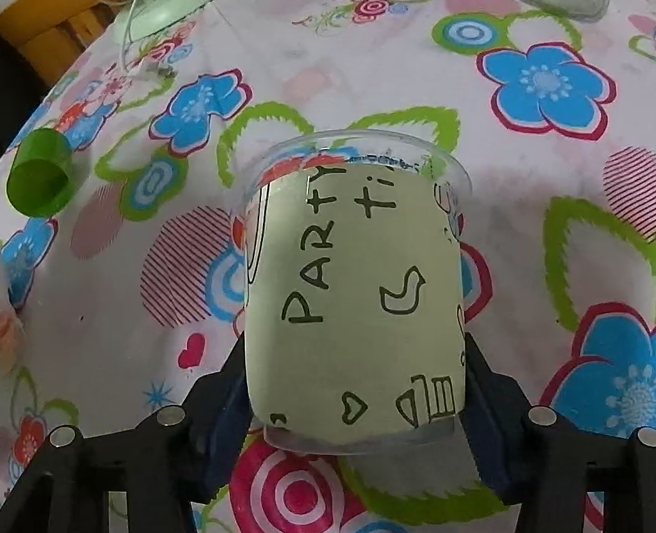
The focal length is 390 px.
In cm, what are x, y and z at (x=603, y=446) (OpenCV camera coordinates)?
(6.0, 4.2, 6.3)

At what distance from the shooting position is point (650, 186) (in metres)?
0.13

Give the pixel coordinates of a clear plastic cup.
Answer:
[352, 291]

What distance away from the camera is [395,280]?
0.08 metres

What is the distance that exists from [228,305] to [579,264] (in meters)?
0.15

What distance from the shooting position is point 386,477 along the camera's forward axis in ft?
0.39

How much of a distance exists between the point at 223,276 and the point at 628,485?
0.16 metres

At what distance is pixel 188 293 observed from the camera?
0.559ft

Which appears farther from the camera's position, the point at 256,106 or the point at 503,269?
the point at 256,106

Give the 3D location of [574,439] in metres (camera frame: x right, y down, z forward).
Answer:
(0.051, 0.038, 0.064)

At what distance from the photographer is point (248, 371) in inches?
3.71

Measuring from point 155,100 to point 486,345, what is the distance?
0.919ft

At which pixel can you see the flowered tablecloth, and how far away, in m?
(546, 91), 0.172 m

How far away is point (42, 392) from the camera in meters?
0.17

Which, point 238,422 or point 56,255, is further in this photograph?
point 56,255

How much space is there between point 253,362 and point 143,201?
15.9 centimetres

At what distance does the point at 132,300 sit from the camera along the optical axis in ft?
0.58

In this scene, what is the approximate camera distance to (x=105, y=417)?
15.3 centimetres

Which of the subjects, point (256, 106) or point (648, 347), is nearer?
point (648, 347)
